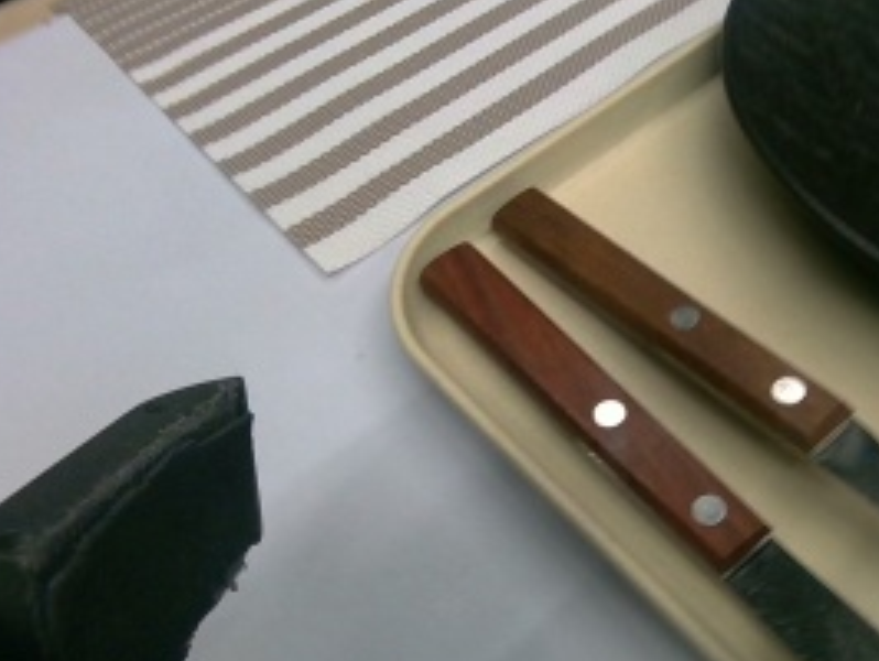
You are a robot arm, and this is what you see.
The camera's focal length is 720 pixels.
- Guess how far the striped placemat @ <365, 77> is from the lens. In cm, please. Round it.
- Around 25cm.
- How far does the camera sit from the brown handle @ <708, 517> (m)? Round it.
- Around 0.13m.
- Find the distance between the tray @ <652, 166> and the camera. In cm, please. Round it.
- Around 20cm.
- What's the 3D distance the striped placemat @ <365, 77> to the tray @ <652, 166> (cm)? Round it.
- Around 11cm.
